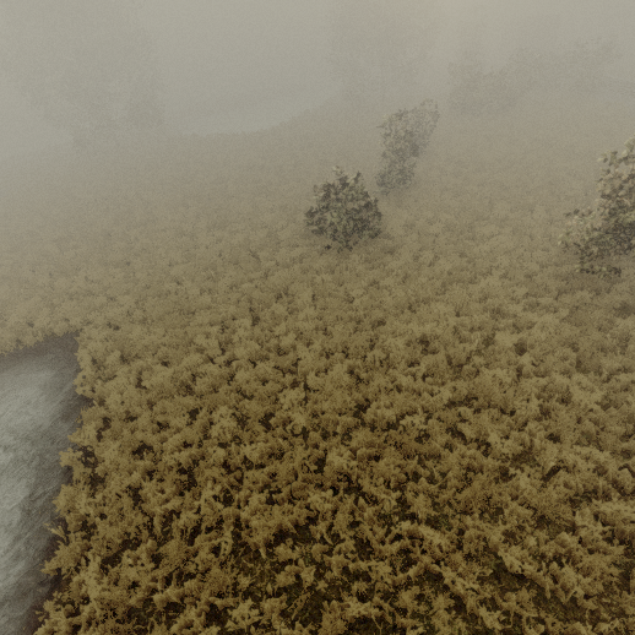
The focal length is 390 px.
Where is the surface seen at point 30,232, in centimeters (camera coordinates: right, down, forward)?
(-1784, -526, 2368)

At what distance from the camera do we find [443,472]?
809 centimetres

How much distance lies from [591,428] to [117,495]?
397 inches

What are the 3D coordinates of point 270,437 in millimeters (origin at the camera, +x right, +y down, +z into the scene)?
(-1077, 2689, 8666)

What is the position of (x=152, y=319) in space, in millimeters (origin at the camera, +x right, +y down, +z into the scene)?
(-6055, 80, 14077)

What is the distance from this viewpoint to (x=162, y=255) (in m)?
18.1

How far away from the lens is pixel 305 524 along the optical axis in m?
7.47

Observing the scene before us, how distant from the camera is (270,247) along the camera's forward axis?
59.0 ft

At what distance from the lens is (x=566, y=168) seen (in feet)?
70.4

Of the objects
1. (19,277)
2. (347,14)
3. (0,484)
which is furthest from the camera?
(347,14)

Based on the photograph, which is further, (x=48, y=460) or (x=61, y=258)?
(x=61, y=258)

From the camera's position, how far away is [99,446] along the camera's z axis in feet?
30.7

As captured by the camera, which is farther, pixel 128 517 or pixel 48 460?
pixel 48 460

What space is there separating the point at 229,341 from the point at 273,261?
4730 millimetres

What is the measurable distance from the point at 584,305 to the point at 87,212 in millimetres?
26367

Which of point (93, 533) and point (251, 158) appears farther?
point (251, 158)

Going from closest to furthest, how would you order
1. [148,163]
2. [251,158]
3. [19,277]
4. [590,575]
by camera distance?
[590,575] < [19,277] < [251,158] < [148,163]

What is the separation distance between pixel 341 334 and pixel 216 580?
676cm

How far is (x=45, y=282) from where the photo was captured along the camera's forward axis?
55.8 ft

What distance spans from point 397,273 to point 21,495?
12869mm

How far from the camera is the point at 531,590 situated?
6000mm

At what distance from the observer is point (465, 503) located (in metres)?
7.34
